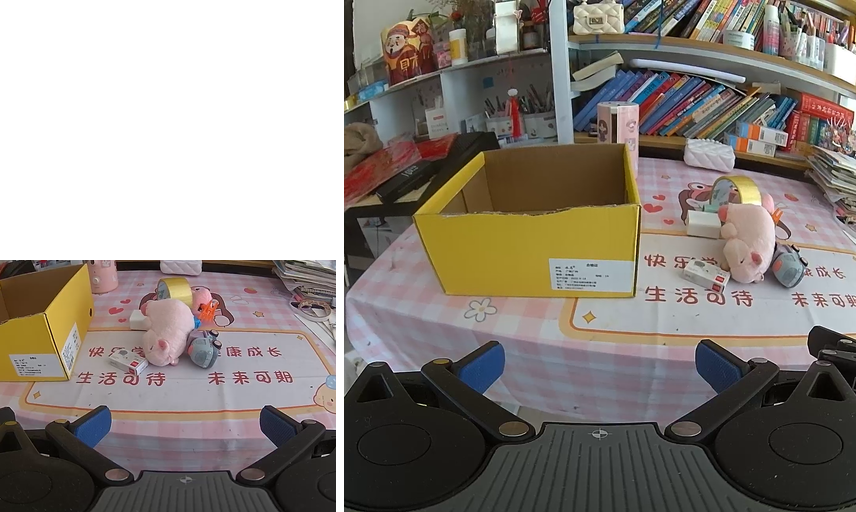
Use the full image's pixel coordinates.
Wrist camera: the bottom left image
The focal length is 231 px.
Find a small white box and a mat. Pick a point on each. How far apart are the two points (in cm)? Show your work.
Small white box: pixel (128, 364), depth ≈ 33.2 cm
Mat: pixel (254, 394), depth ≈ 31.0 cm
Offset in the image plane ≈ 18.6 cm
Depth offset = 33.2 − 31.0 = 2.2 cm
Distance = √(offset in the image plane² + depth offset²) = √(18.6² + 2.2²) = 18.7 cm
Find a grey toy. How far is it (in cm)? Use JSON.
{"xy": [203, 350], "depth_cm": 32.5}
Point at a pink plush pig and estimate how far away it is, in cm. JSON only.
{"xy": [166, 330], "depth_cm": 32.9}
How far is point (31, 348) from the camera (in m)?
0.27
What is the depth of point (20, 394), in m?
0.29
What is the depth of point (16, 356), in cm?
27.6
